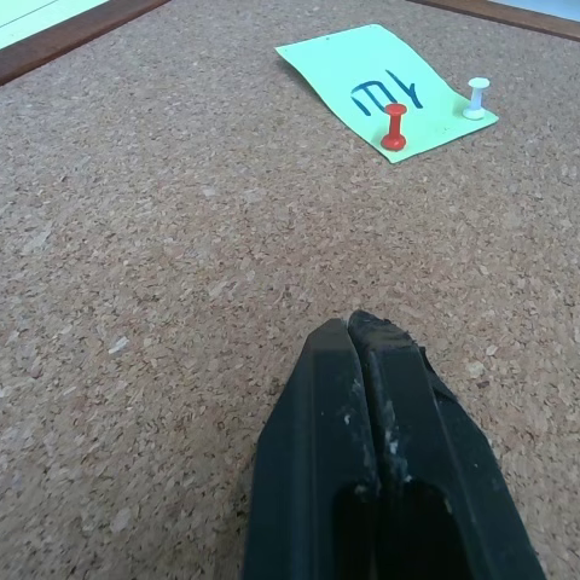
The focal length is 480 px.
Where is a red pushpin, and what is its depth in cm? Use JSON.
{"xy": [393, 141], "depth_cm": 15.2}
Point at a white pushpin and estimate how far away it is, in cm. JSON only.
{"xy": [474, 111], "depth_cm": 16.6}
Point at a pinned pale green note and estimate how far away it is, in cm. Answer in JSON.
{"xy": [361, 69], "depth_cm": 18.5}
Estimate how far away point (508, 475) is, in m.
0.090
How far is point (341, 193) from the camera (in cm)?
13.9
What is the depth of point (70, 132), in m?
0.152
